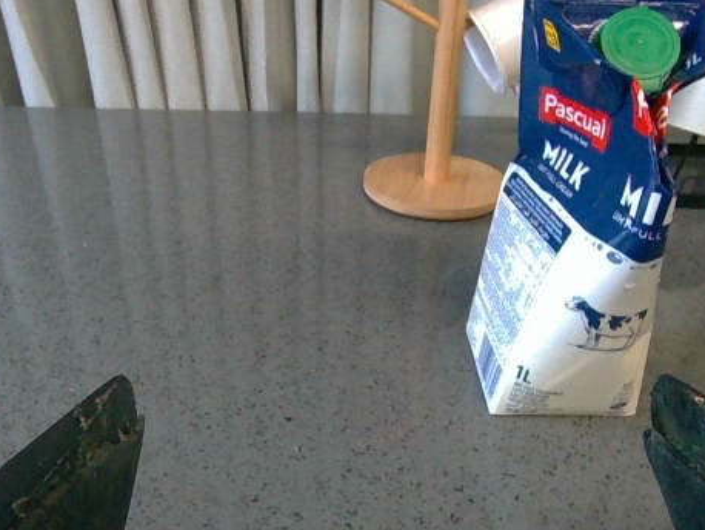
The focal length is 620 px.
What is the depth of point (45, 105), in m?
0.780
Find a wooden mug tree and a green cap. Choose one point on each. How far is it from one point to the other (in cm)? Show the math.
Wooden mug tree: at (436, 185), depth ~ 53.6 cm
Green cap: at (638, 39), depth ~ 23.0 cm
Gap in the image plane ~ 3.0 cm
Depth gap = 53.6 - 23.0 = 30.6 cm
Total distance = sqrt(gap in the image plane**2 + depth gap**2) = sqrt(3.0**2 + 30.6**2) = 30.7 cm
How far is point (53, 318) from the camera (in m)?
0.373
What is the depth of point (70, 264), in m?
0.432
